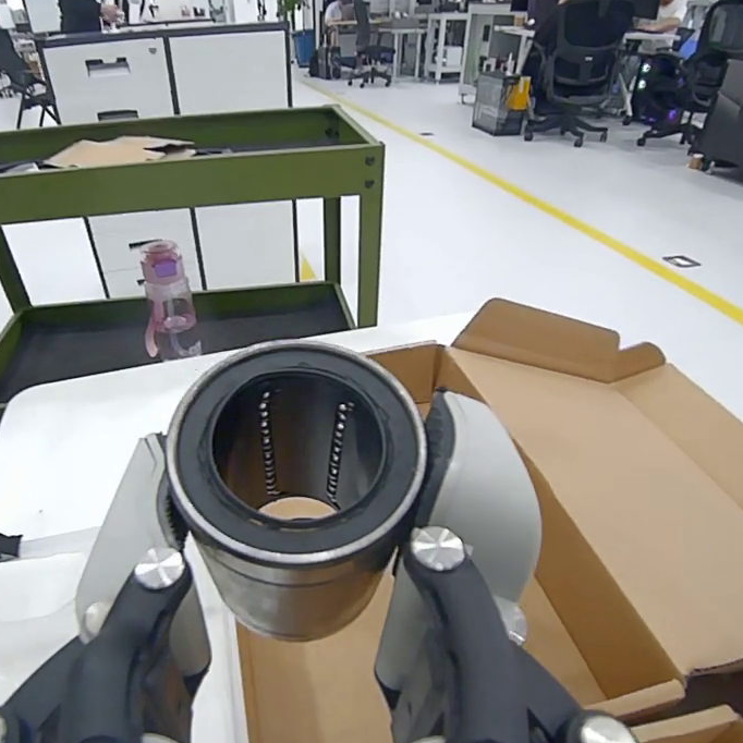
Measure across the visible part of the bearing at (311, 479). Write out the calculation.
Physical span ≈ 5.0 cm
Edge pixels: (195, 537), (423, 424)
Span in pixels = √((423 - 195)² + (537 - 424)²) = 254 px
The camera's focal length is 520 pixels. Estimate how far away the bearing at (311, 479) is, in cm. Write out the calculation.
Depth = focal length × physical span / span in pixels = 520 × 5.0 / 254 = 10.2 cm
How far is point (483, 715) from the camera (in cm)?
6.5
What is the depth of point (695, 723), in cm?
22.5
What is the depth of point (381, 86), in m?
5.465
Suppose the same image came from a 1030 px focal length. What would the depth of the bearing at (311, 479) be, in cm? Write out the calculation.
Depth = focal length × physical span / span in pixels = 1030 × 5.0 / 254 = 20.3 cm
